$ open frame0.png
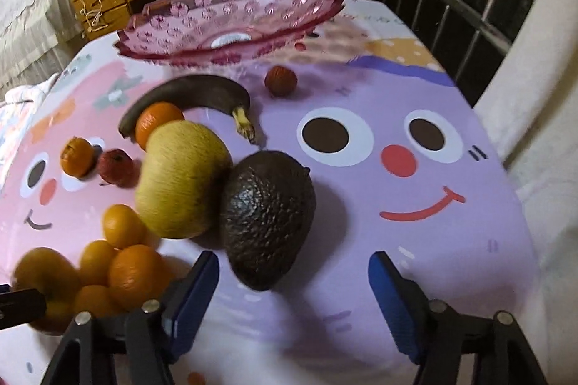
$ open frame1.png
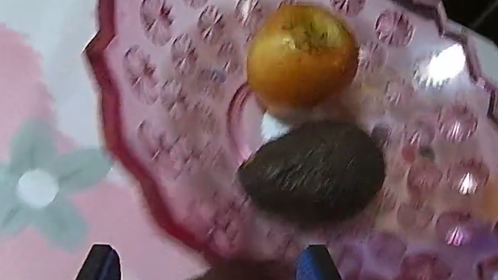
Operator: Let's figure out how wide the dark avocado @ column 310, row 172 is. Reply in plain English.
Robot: The dark avocado @ column 310, row 172: about 7.0 centimeters.
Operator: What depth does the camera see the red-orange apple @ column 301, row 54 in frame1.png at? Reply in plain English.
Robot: 25.0 centimeters from the camera.
